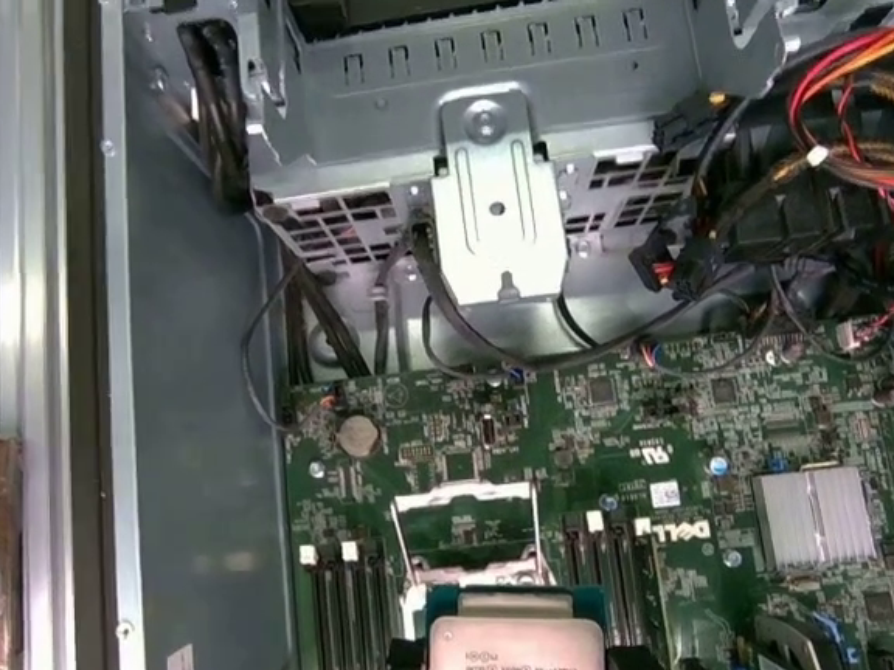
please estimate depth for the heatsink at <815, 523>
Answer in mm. Relative to the camera, the heatsink at <815, 523> sits at a depth of 289 millimetres.
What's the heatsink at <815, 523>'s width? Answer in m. Side to side, the width of the heatsink at <815, 523> is about 0.051 metres.
